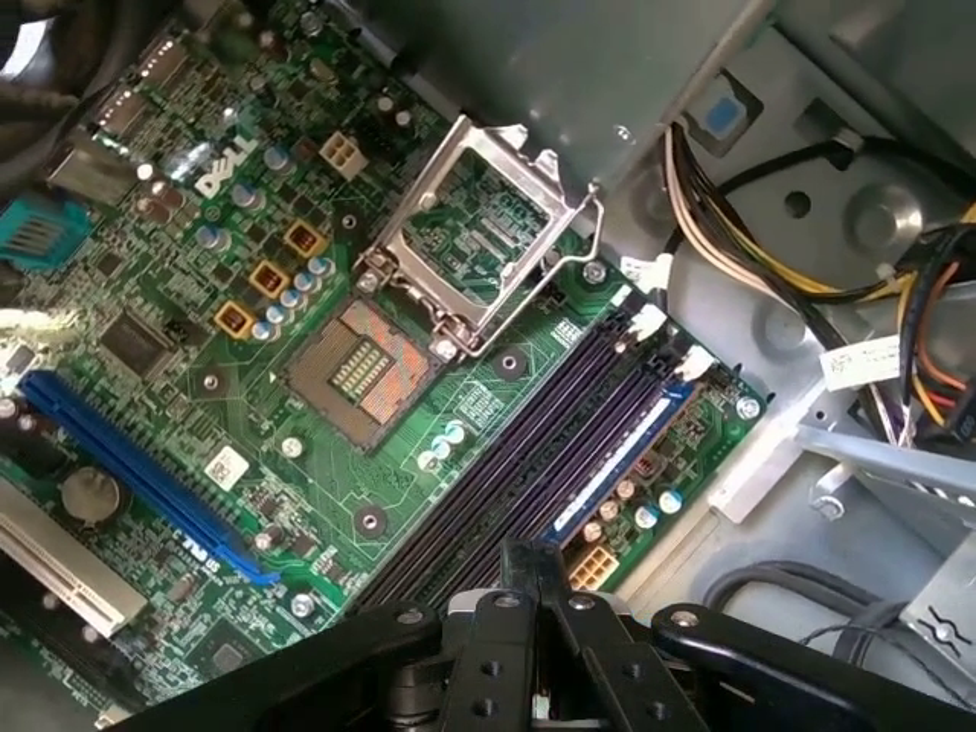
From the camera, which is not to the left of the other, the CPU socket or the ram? the ram
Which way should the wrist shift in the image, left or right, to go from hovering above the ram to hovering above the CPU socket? left
